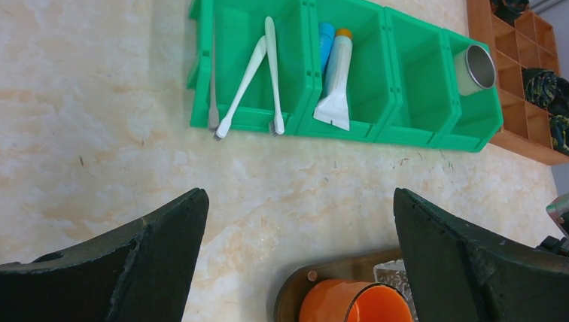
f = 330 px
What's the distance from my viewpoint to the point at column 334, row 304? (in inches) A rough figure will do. About 12 in from the camera.
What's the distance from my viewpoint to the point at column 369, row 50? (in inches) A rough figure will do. About 17 in from the camera.
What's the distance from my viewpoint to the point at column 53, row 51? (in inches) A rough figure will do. About 13 in from the camera.
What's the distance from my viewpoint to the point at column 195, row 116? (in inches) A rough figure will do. About 13 in from the camera.
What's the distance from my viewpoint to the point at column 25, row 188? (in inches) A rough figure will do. About 11 in from the camera.
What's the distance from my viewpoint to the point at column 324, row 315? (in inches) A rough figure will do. About 12 in from the camera.
